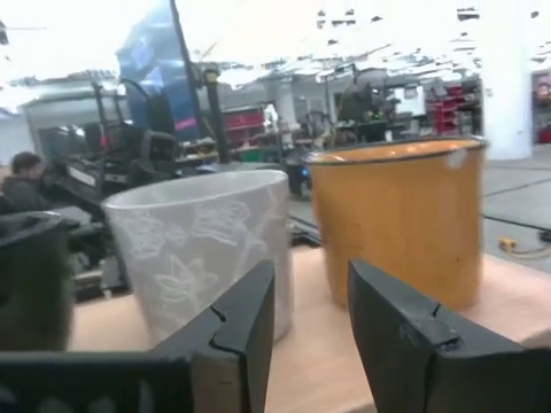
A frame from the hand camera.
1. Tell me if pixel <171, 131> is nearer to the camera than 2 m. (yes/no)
Yes.
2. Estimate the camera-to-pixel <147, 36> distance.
1.13 m.
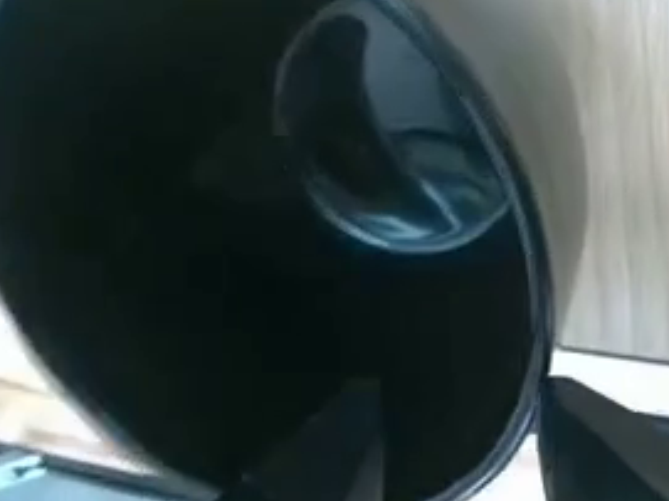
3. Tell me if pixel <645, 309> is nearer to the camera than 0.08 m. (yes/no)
No.
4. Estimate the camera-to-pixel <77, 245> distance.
0.16 m.
